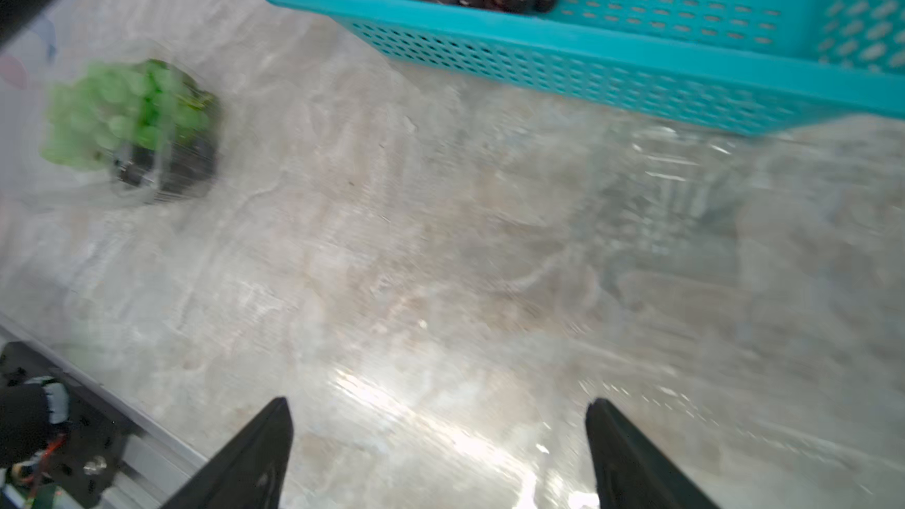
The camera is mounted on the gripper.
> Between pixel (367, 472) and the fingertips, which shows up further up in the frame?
The fingertips are further up in the frame.
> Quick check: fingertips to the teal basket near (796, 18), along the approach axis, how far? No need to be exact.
Around 204 mm forward.
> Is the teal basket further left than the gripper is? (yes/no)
No.
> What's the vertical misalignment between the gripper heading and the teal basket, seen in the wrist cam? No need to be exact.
About 95 mm up.
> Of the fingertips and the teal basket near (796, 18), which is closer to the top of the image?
The teal basket near (796, 18) is closer to the top edge than the fingertips.
